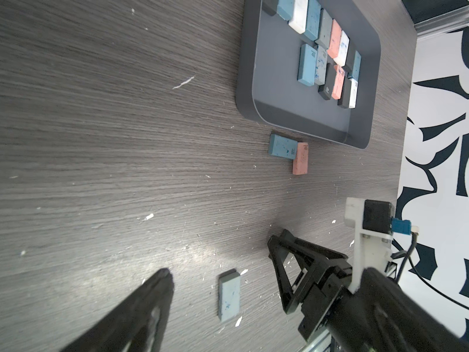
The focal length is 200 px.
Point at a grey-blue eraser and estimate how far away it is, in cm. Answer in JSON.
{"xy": [229, 297], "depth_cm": 22.7}
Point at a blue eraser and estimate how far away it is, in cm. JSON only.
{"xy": [281, 146], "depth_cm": 25.7}
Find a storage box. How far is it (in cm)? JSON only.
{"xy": [244, 76], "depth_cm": 19.4}
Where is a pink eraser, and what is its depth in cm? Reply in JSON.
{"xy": [300, 158], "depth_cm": 28.4}
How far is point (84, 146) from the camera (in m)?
0.141
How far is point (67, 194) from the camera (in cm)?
13.8
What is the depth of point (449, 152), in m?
0.592
